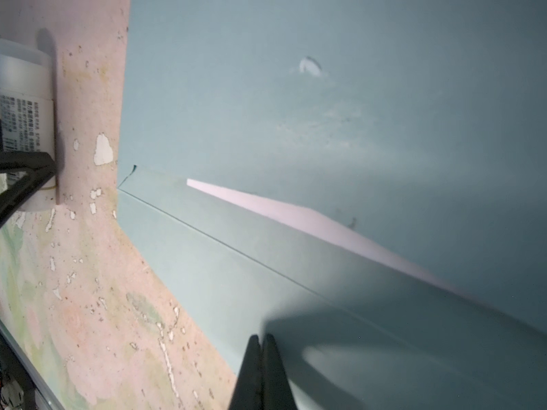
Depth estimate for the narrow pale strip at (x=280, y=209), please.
Approximately 82 mm.
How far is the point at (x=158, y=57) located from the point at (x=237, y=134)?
Approximately 56 mm.
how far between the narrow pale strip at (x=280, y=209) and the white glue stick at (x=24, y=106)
Approximately 175 mm.
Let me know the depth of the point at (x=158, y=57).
Approximately 101 mm.
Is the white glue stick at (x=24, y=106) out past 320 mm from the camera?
No.
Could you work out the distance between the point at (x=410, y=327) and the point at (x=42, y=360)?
Approximately 344 mm.
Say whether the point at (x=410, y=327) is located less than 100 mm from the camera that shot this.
Yes.
